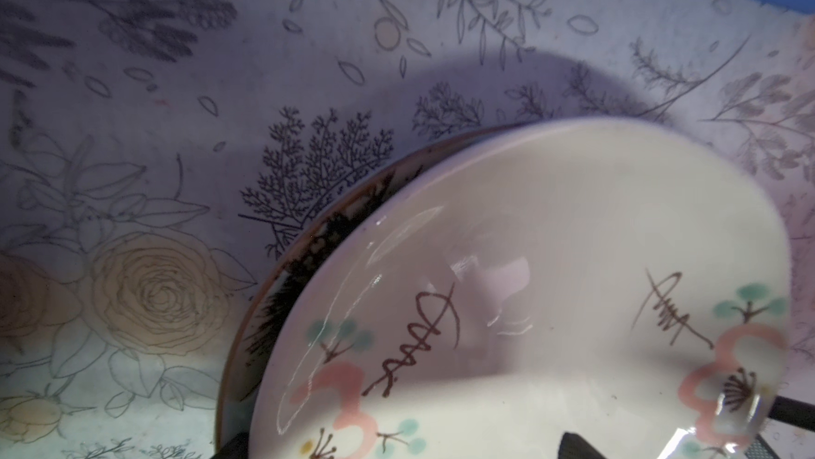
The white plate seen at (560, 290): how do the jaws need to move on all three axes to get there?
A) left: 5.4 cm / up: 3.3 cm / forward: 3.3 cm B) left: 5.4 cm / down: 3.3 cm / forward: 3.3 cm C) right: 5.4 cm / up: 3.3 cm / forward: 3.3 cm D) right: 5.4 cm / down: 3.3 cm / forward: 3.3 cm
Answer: C
